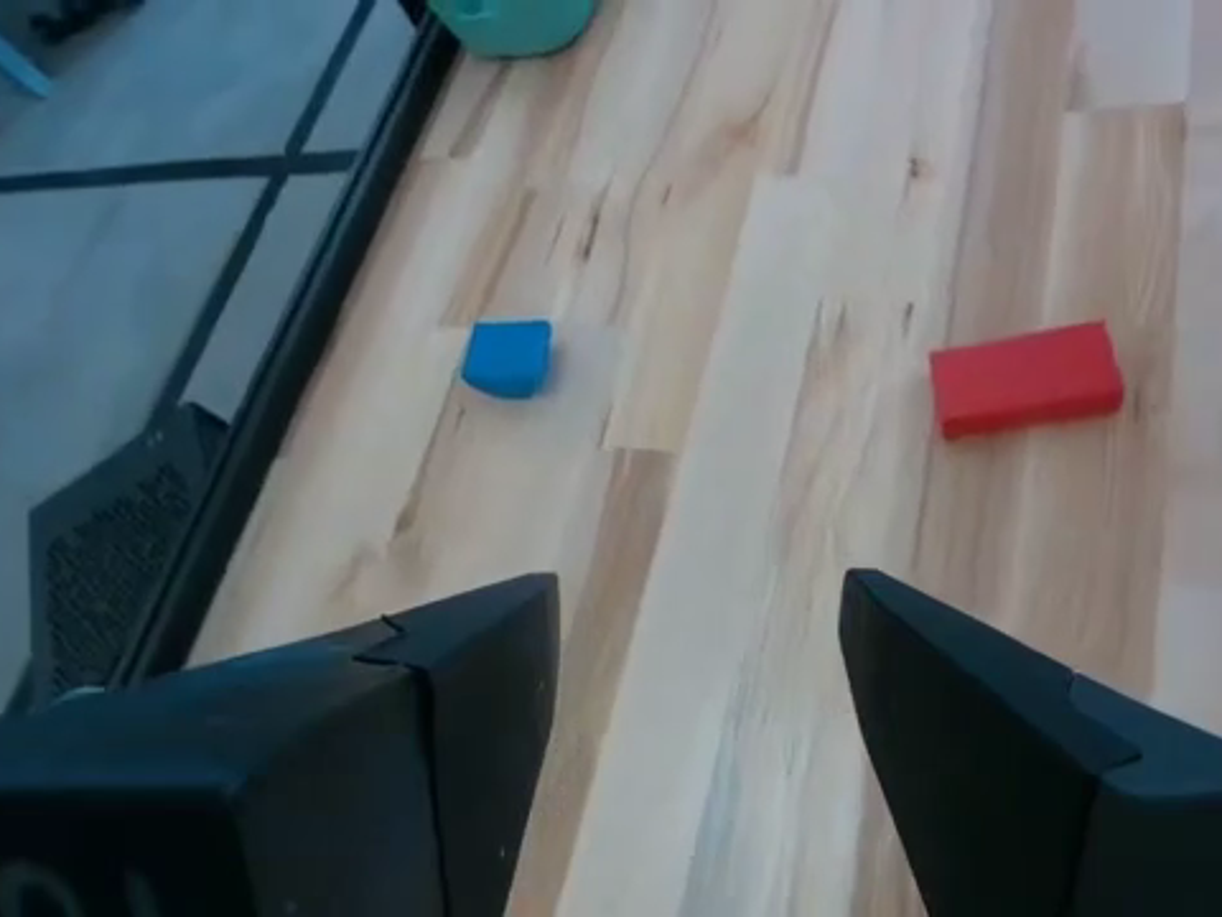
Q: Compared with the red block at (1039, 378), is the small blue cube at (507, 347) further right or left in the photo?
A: Left.
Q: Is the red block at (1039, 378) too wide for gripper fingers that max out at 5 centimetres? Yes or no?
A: No.
